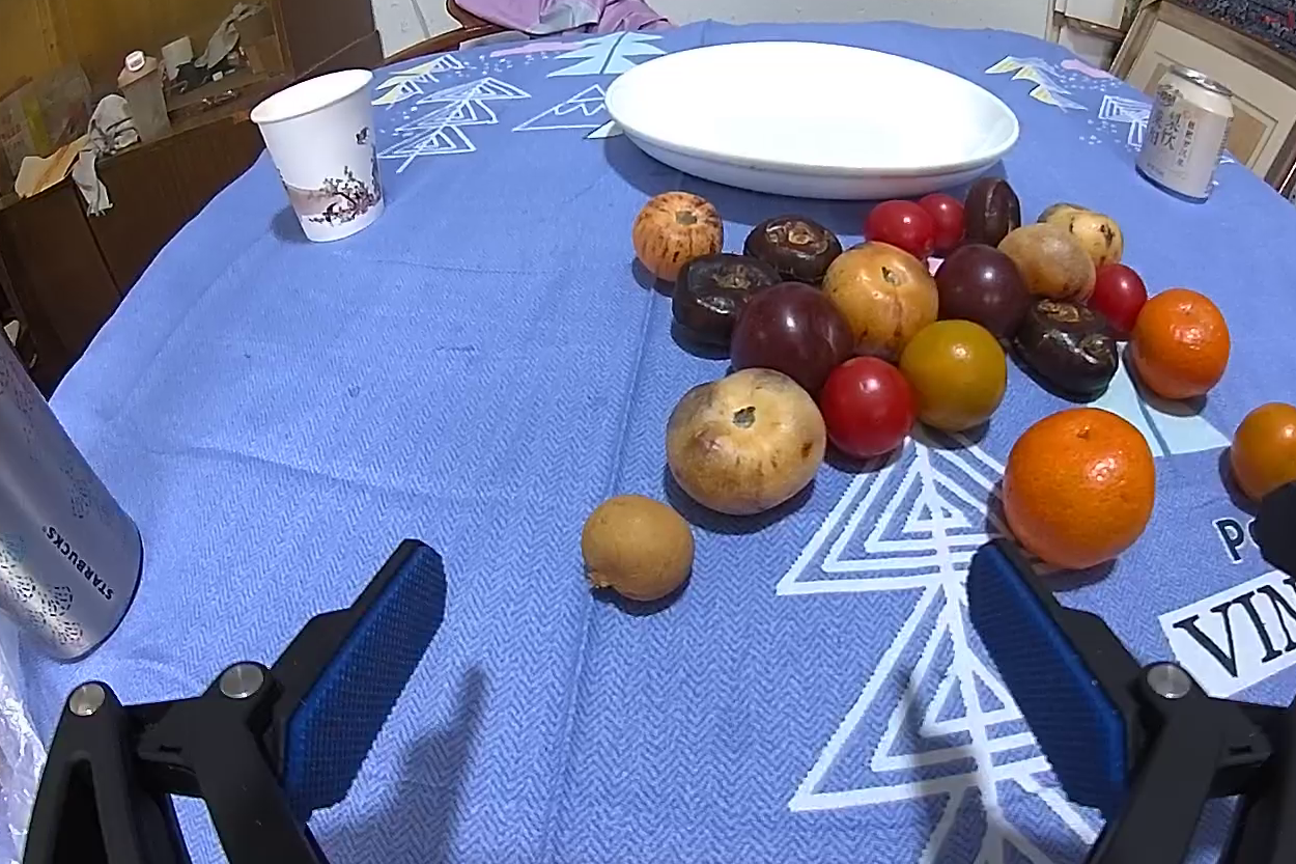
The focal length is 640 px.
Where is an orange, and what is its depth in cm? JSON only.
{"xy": [1075, 489], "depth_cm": 14.5}
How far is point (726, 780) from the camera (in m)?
0.12
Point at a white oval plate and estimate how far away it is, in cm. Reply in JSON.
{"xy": [815, 116], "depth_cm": 40.7}
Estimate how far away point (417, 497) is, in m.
0.19
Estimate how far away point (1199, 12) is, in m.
1.01
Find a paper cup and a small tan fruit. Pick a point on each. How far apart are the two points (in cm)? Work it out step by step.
Paper cup: pixel (321, 154), depth: about 28.0 cm
Small tan fruit: pixel (635, 547), depth: about 15.2 cm
Gap across the image: about 24.3 cm
Depth gap = 28.0 - 15.2 = 12.8 cm
Total distance = sqrt(gap across the image^2 + depth gap^2) = sqrt(24.3^2 + 12.8^2) = 27.5 cm
